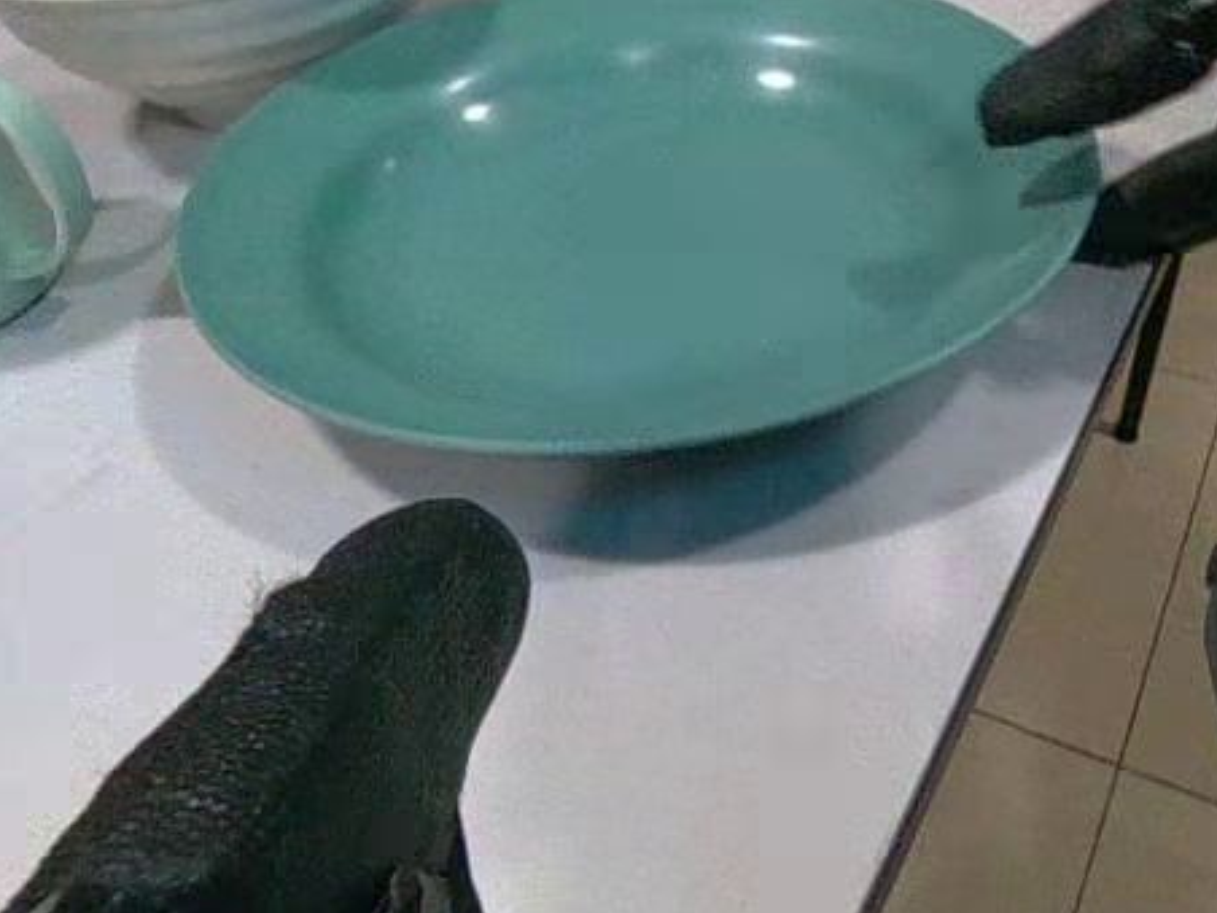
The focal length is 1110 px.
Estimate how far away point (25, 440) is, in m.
0.255
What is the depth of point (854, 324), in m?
0.257
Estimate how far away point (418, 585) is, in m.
0.075
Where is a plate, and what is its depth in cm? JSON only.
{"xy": [655, 206], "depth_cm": 29.6}
